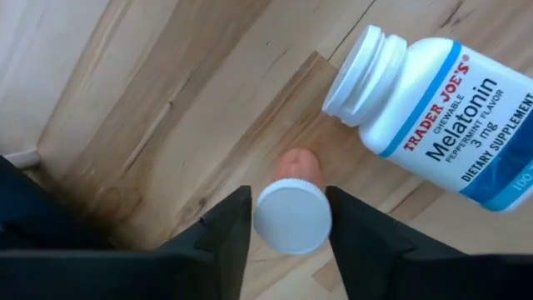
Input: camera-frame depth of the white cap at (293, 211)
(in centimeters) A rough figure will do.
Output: 9 centimeters
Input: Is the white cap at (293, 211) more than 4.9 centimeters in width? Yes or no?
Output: No
